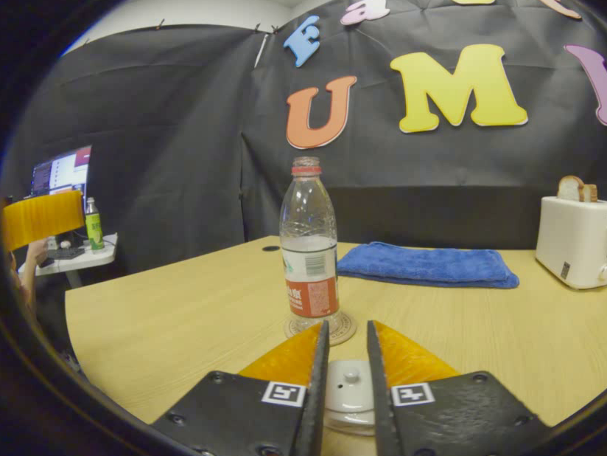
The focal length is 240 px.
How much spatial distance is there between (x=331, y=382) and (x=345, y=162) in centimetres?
71.8

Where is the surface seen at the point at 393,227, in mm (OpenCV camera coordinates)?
(255, 0, 636)

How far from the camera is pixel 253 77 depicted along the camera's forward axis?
1085 mm

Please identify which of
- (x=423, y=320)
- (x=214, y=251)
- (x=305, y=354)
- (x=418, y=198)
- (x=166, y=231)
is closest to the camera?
(x=305, y=354)

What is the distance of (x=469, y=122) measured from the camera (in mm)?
430

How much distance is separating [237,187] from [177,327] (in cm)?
89.6

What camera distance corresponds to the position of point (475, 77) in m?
0.377

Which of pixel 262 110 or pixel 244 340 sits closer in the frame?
pixel 244 340

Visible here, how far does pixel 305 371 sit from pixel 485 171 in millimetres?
593

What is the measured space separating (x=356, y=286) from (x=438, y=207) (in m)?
0.340

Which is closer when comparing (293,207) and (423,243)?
(293,207)

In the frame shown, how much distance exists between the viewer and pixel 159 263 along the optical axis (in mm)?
918

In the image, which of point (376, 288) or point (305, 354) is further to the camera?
point (376, 288)

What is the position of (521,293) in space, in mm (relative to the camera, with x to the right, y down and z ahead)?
(328, 124, 235)

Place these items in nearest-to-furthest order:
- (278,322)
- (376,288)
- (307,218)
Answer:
(307,218) → (278,322) → (376,288)

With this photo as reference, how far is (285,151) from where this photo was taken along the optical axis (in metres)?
0.908

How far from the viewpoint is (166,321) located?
0.961ft

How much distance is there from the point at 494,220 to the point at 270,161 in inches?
33.77

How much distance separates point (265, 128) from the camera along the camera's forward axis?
3.215ft

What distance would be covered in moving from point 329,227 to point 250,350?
0.178m

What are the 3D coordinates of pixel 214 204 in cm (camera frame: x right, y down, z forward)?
(-41.5, -11.9, 103.6)

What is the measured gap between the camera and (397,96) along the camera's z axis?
1.852 ft

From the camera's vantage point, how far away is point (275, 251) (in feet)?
2.235
